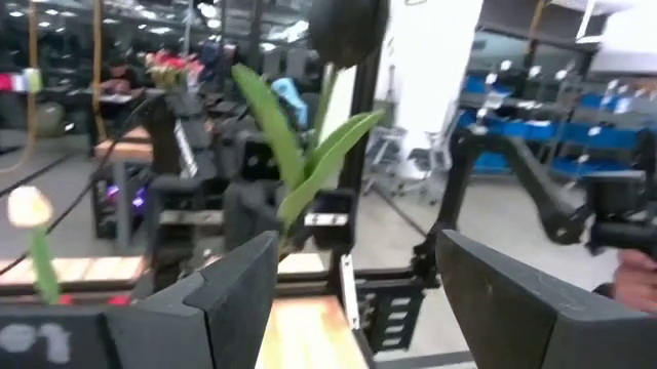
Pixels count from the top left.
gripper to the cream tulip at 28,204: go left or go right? left
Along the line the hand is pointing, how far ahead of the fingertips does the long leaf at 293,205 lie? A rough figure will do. ~10 centimeters
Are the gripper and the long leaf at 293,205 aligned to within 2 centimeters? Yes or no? no
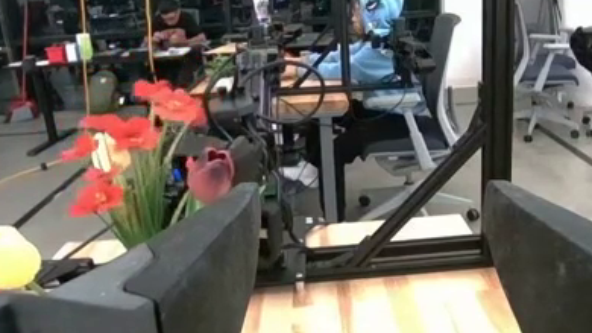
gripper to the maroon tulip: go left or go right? left
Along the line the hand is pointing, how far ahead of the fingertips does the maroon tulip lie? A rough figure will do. ~27 centimeters
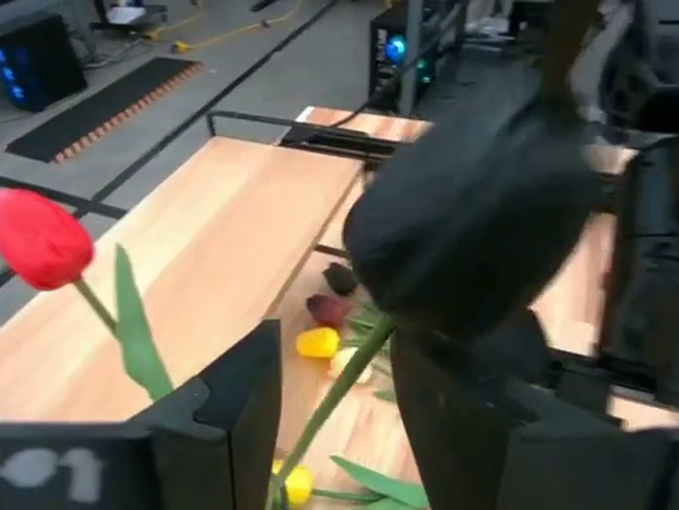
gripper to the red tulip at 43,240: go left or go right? left
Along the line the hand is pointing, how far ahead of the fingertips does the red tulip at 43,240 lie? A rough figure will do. ~9 centimeters
